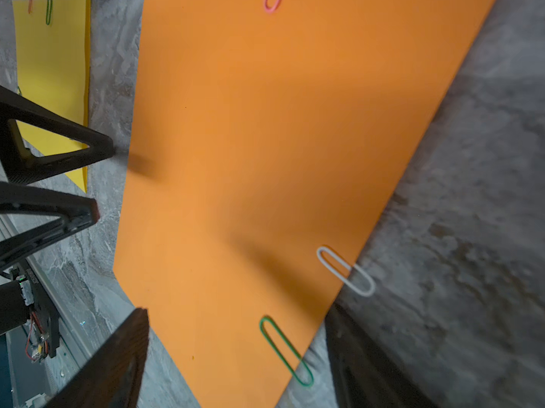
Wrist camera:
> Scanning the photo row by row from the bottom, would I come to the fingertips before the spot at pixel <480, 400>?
no
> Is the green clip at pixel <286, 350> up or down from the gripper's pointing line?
down
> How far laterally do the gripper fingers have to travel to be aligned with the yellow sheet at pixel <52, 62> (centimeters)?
18.2 cm to the left
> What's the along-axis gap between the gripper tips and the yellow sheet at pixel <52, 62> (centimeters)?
20.2 cm
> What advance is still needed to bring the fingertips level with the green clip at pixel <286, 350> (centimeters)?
0.6 cm
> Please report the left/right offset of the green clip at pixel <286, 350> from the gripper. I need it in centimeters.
2.0 cm to the right
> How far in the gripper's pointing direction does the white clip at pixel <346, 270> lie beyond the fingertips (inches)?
0.2 in
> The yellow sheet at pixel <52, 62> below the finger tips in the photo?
no
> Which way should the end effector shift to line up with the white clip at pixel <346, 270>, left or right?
right
